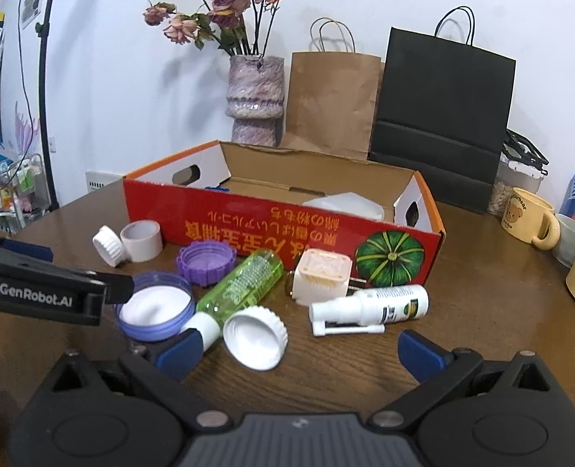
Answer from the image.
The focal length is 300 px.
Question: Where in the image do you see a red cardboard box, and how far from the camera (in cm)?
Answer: (x=284, y=232), 26.7 cm

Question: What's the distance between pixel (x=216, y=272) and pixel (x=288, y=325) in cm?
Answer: 7.7

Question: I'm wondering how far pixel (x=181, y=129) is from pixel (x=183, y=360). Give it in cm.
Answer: 89.9

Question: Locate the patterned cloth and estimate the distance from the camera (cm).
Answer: no patterned cloth in view

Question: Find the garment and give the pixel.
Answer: garment not found

